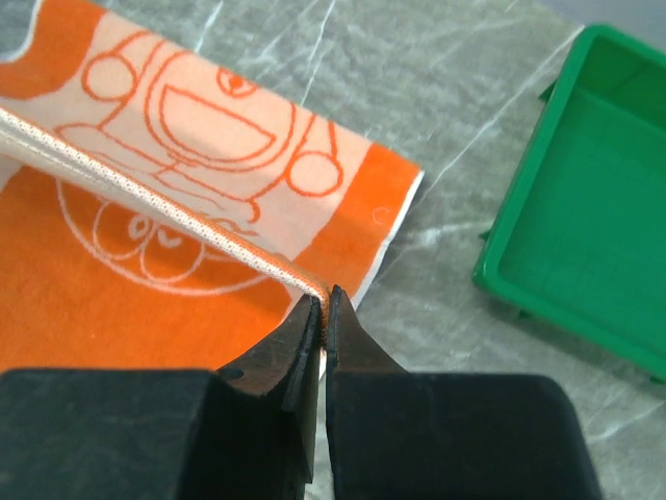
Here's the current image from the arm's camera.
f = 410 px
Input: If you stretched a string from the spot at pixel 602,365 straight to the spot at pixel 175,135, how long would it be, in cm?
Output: 41.3 centimeters or so.
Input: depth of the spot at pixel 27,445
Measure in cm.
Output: The camera is 3.0 centimeters from the spot at pixel 27,445.
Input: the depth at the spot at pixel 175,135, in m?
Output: It's roughly 0.342 meters from the lens.
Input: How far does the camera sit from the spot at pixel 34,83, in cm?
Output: The camera is 33.8 centimeters from the spot at pixel 34,83.
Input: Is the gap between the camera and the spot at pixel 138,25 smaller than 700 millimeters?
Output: Yes.
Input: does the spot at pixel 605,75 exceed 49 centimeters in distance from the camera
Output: No.
